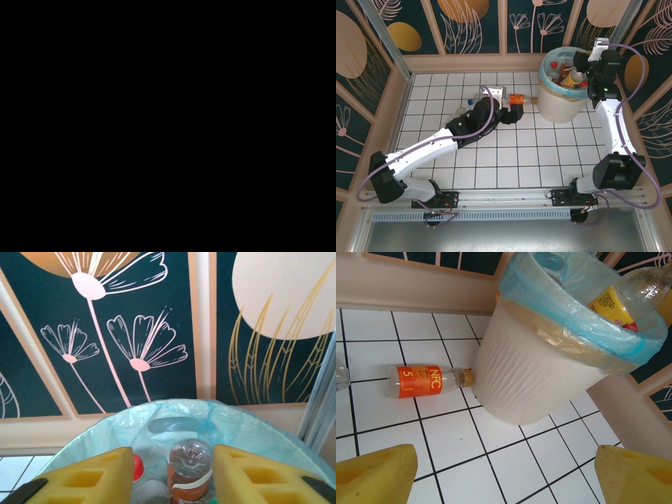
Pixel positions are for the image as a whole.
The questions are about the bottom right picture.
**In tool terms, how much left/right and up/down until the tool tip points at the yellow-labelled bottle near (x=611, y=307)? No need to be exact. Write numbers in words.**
right by six inches, then up by one inch

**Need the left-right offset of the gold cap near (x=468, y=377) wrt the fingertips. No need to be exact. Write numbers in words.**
left by three inches

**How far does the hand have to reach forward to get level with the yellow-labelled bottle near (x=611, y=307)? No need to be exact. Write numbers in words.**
nine inches

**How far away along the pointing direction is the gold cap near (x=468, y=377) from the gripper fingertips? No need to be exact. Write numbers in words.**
thirteen inches

